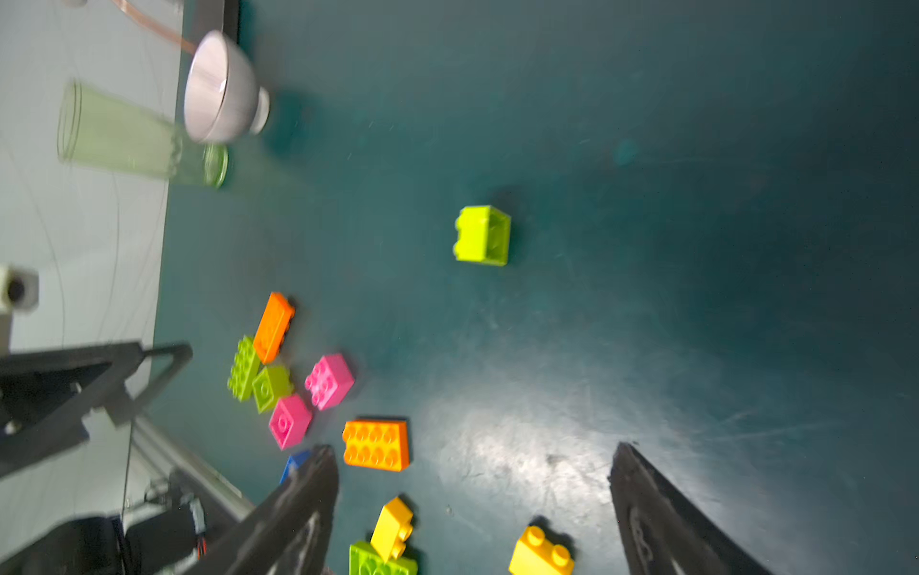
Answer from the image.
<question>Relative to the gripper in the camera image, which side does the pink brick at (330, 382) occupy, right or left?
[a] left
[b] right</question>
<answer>[a]</answer>
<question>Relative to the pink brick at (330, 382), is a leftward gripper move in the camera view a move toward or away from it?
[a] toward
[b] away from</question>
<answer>[a]</answer>
